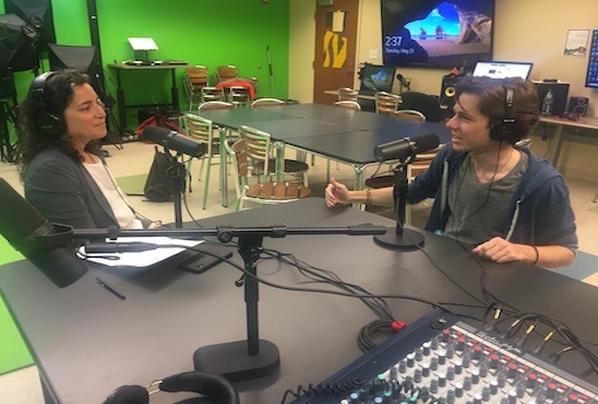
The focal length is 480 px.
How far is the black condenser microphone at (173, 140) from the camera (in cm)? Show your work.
Opposite edges: (142, 129), (205, 153)
Actual size across the line of sight ≈ 19.8 cm
Size in pixels = √((205 - 142)² + (153 - 129)²) = 67 px
Depth = focal length · actual size / size in pixels = 480 · 19.8 / 67 = 141.9 cm
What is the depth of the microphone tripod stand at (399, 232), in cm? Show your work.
Opposite edges: (400, 161), (417, 249)
Actual size across the line of sight ≈ 27.2 cm
Size in pixels = √((417 - 400)² + (249 - 161)²) = 90 px
Depth = focal length · actual size / size in pixels = 480 · 27.2 / 90 = 145.1 cm
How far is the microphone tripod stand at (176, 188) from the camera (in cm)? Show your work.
Opposite edges: (168, 148), (178, 228)
Actual size across the line of sight ≈ 24.1 cm
Size in pixels = √((178 - 168)² + (228 - 148)²) = 81 px
Depth = focal length · actual size / size in pixels = 480 · 24.1 / 81 = 142.8 cm
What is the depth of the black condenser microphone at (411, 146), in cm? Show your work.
Opposite edges: (375, 157), (440, 139)
Actual size across the line of sight ≈ 19.4 cm
Size in pixels = √((440 - 375)² + (157 - 139)²) = 67 px
Depth = focal length · actual size / size in pixels = 480 · 19.4 / 67 = 139.0 cm
